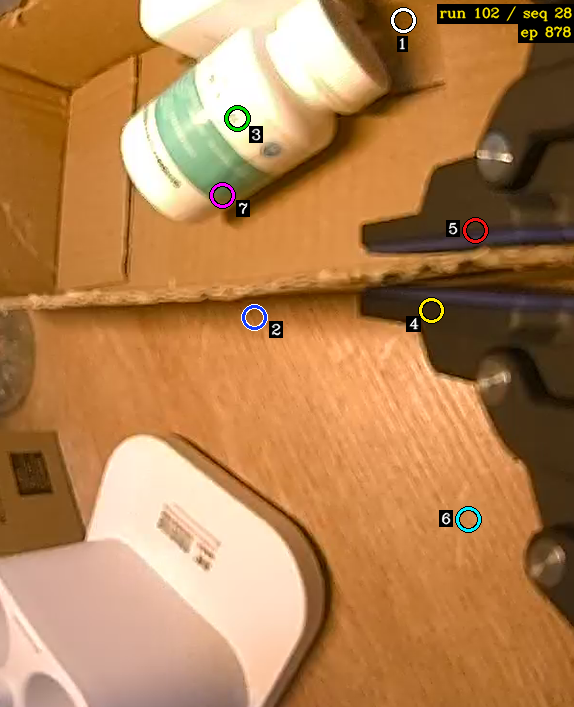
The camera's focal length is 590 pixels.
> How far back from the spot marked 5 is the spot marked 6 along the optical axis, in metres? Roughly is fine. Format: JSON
{"estimate_m": 0.06}
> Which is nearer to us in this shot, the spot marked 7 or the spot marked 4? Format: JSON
{"estimate": "spot marked 4"}
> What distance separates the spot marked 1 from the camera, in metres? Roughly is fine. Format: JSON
{"estimate_m": 0.16}
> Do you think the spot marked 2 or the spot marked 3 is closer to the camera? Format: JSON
{"estimate": "spot marked 3"}
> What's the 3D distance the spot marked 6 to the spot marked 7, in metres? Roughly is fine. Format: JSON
{"estimate_m": 0.12}
